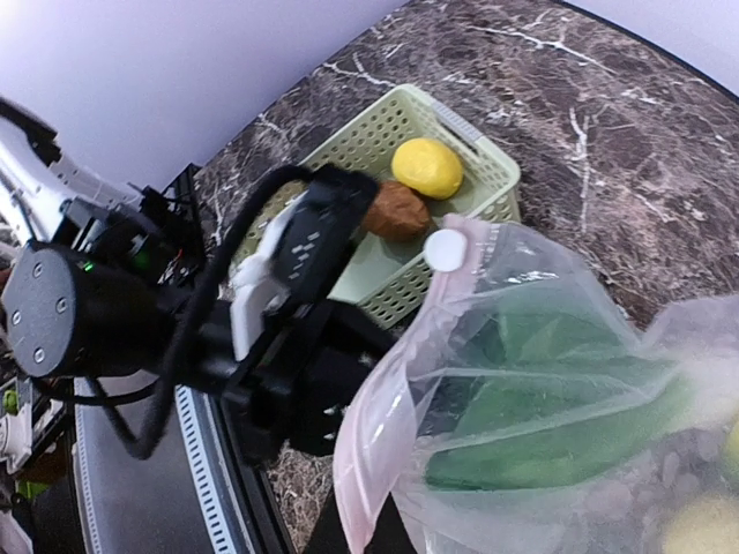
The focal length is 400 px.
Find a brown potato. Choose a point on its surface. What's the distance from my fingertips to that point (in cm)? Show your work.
Where the fingertips would meet: at (360, 478), depth ≈ 9.4 cm
Brown potato: at (398, 218), depth ≈ 38.7 cm
Forward = object depth − fingertip depth = 38.7 − 9.4 = 29.3 cm
Right of the fingertips ≈ 3.9 cm
Down from the fingertips ≈ -11.0 cm
Straight-line distance = √(forward² + right² + down²) = √(29.3² + 3.9² + (-11.0)²) = 31.5 cm
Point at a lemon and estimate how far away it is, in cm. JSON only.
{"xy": [427, 166], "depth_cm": 39.6}
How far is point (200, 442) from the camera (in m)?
0.470
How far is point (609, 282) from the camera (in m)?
0.311
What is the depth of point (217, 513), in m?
0.413
